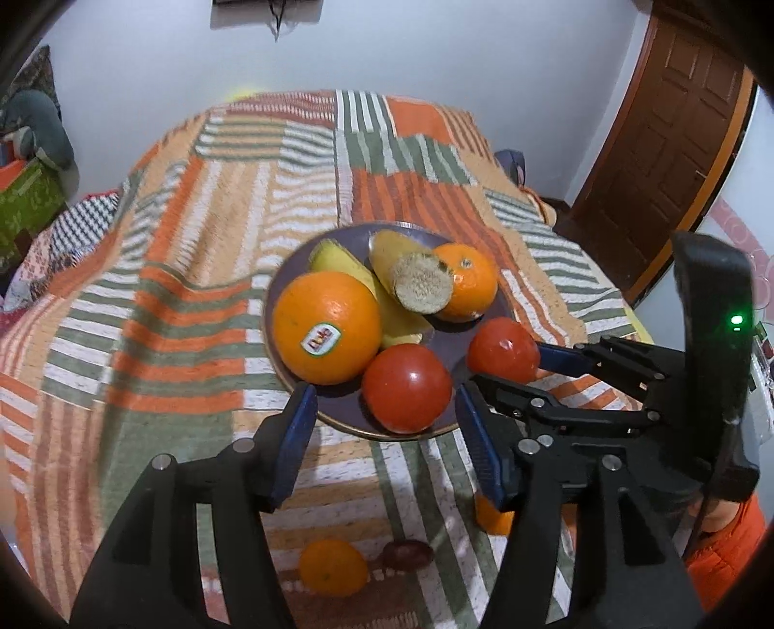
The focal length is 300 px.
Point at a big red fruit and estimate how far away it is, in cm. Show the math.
Position in the image: (407, 385)
Edge pixels: (376, 418), (437, 357)
Size in the image = sqrt((437 - 376)^2 + (418 - 357)^2) = 86 px
Physical size ≈ 4.6 cm
Depth = focal length * physical size / size in the image = 300 * 4.6 / 86 = 16.0 cm
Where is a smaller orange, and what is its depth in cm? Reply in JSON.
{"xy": [474, 291], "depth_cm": 20.7}
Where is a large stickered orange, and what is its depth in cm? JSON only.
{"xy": [326, 326], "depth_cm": 14.6}
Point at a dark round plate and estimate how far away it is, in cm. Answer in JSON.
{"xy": [342, 409], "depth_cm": 17.0}
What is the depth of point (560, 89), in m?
1.111
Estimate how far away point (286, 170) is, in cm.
32.5
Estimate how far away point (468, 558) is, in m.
0.122
